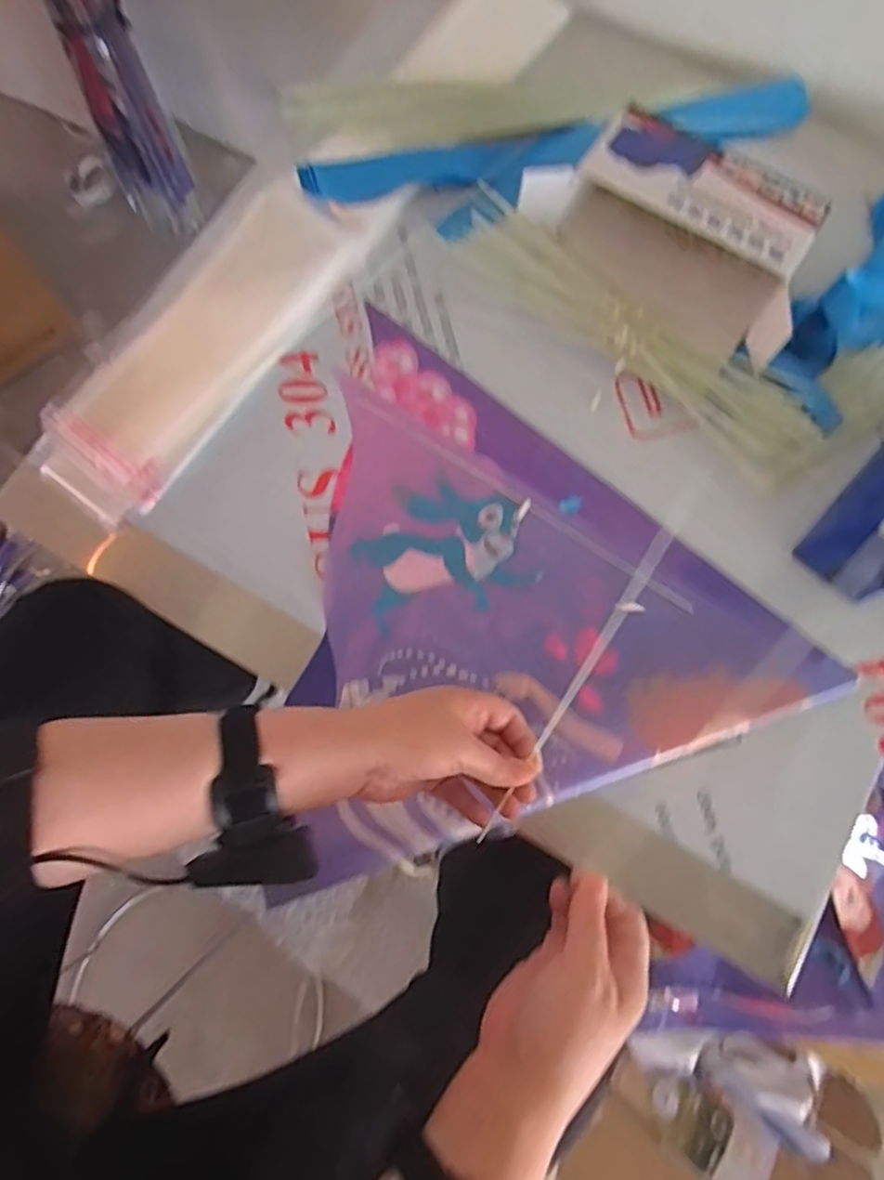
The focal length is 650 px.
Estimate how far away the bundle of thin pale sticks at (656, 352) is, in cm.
61.9
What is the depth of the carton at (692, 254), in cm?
60.9
